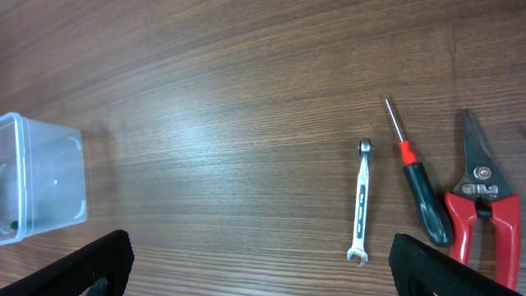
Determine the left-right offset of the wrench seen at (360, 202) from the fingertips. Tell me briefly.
Close to 9.8 centimeters right.
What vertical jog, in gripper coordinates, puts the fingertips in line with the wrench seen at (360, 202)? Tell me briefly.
You'd move 8.8 centimeters down.
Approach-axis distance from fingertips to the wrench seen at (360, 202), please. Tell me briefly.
Looks like 14.6 centimeters.
